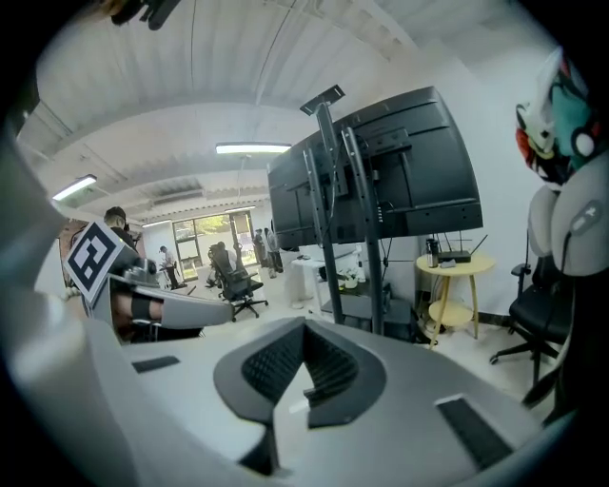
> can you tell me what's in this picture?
it's a fisheye view past a gripper into a bright room with a big screen seen from behind on a stand, a small round table, office chairs and some people in the background.
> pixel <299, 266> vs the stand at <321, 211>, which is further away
Pixel <299, 266>
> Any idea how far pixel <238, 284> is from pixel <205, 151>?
2.49 meters
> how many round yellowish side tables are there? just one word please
one
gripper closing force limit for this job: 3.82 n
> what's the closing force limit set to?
the closing force limit is set to 3.82 n.
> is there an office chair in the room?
yes, there is
